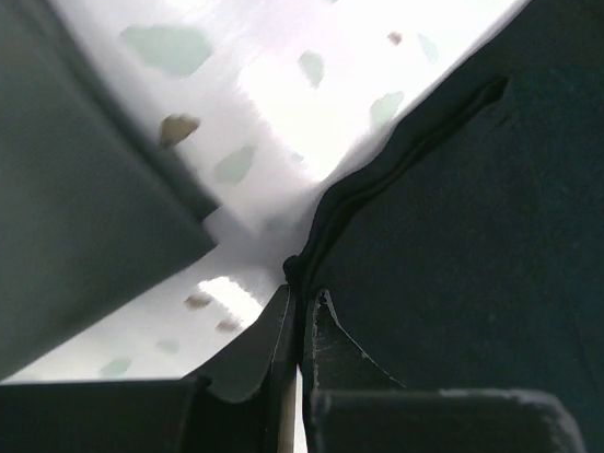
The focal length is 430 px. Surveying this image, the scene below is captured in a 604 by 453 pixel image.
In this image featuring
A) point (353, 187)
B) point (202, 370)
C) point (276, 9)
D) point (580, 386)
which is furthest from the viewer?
point (580, 386)

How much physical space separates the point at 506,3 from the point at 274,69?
90 mm

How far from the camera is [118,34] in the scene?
122 mm

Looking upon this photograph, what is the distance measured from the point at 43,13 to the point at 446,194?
0.140 meters

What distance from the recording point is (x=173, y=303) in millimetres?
156

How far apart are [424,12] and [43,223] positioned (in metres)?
0.133

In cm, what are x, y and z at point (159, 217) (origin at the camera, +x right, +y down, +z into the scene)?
(-3.9, -0.3, 12.0)

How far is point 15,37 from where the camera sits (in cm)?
9.5

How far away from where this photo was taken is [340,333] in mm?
100

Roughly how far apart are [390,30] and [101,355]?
0.499ft

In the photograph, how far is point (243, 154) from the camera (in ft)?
0.472

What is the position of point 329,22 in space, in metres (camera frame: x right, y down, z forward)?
(0.009, -0.066, 0.136)

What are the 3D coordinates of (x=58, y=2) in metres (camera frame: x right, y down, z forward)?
(-0.065, -0.060, 0.116)

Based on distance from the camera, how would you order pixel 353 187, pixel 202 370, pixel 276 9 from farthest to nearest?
pixel 353 187 → pixel 276 9 → pixel 202 370

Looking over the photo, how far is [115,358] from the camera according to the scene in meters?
0.158

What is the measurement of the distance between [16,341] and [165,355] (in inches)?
2.13

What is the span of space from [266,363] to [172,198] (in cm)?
5.8

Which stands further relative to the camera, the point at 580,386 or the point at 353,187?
the point at 580,386

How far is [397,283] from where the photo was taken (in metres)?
0.169

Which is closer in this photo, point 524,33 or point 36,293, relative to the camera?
point 36,293

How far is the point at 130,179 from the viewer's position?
0.111m

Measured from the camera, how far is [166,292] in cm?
15.4

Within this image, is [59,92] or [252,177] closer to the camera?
[59,92]
